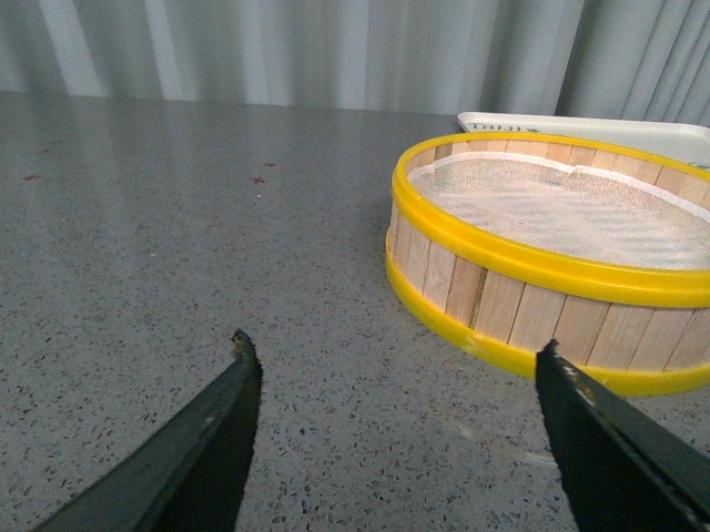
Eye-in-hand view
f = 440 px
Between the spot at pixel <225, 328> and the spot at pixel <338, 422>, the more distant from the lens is the spot at pixel <225, 328>.
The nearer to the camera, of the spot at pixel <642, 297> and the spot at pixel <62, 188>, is the spot at pixel <642, 297>.
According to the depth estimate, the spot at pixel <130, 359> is 21.5 centimetres from the camera.
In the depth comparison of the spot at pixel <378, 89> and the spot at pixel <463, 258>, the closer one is the spot at pixel <463, 258>.
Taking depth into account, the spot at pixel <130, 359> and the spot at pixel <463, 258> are 16.9 centimetres apart.
